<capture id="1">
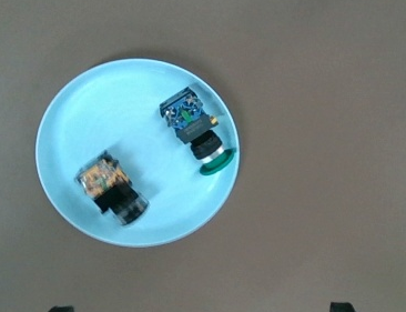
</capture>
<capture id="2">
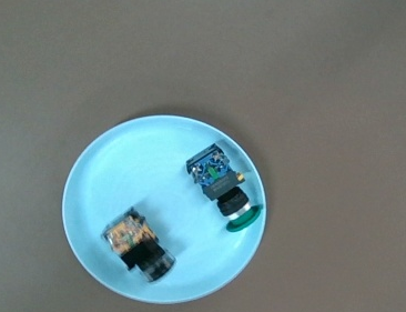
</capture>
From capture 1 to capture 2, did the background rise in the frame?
no
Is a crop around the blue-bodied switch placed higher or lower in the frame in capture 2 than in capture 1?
lower
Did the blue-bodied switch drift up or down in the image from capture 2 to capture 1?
up
